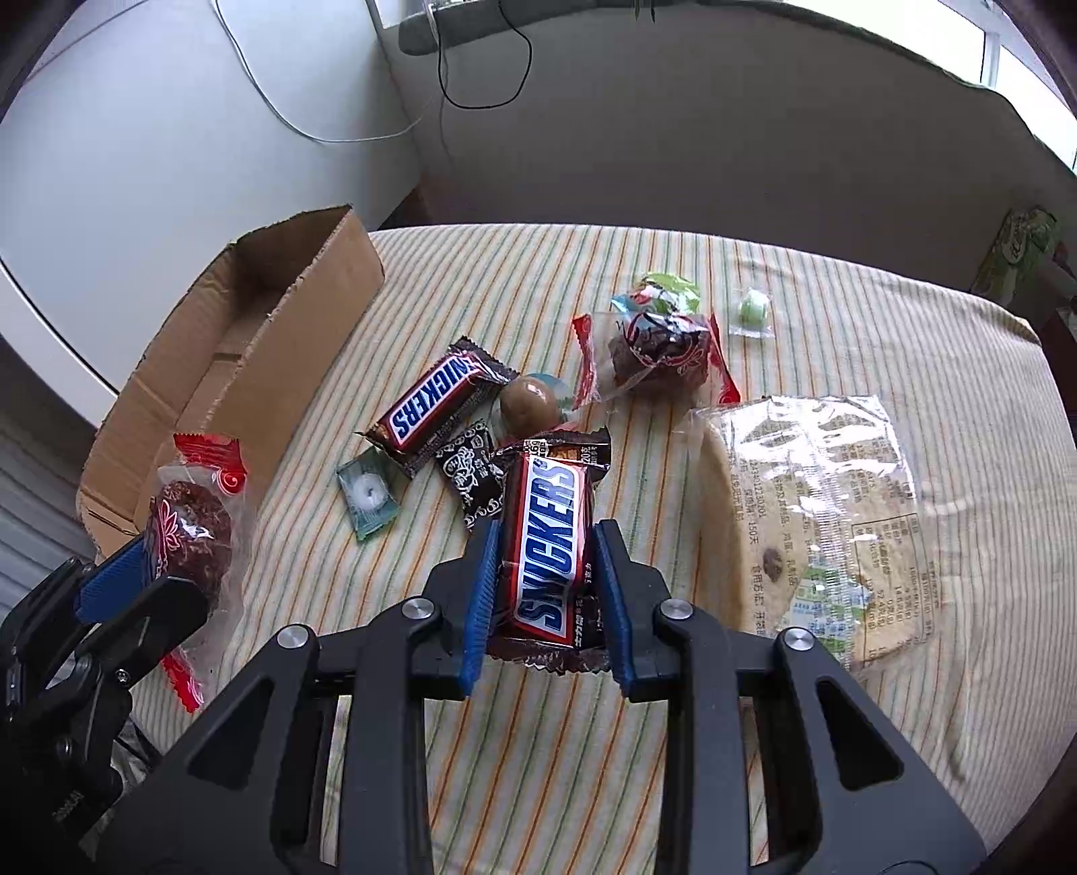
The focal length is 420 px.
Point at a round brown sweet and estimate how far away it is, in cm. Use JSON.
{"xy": [529, 405], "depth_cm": 18.2}
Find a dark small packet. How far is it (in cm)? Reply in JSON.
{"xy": [424, 417], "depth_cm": 18.2}
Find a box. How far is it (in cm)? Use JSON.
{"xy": [229, 387], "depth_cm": 15.2}
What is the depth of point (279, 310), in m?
0.175
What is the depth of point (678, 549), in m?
0.153
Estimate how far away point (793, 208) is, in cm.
50.7
